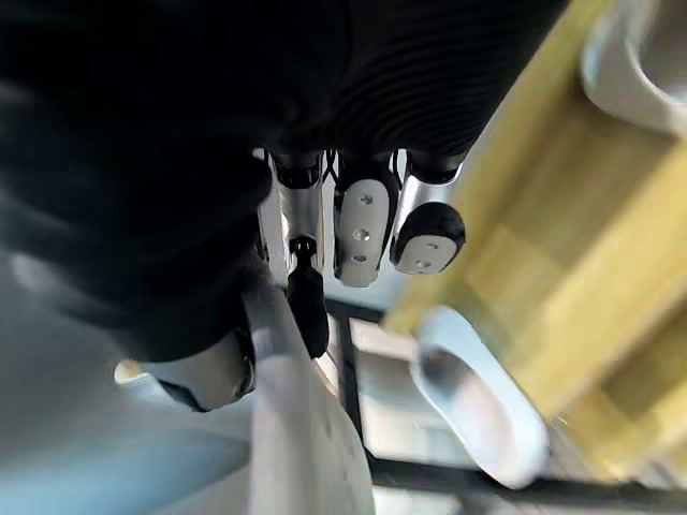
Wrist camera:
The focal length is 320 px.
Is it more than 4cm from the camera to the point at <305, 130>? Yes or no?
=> yes
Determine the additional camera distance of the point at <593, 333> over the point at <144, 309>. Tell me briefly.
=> The difference in camera distance, the point at <593, 333> minus the point at <144, 309>, is 19.9cm.
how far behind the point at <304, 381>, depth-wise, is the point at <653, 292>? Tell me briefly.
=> In this image, the point at <653, 292> is behind the point at <304, 381> by roughly 15.9cm.
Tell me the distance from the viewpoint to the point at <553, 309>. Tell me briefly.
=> In this image, the depth of the point at <553, 309> is roughly 30.3cm.
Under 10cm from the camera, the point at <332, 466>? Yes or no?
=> yes
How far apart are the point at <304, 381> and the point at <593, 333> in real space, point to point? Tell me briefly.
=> The distance separating the point at <304, 381> and the point at <593, 333> is roughly 28.8cm.
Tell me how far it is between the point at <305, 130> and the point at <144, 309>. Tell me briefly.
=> As the crow flies, the point at <305, 130> to the point at <144, 309> is 4.5cm.
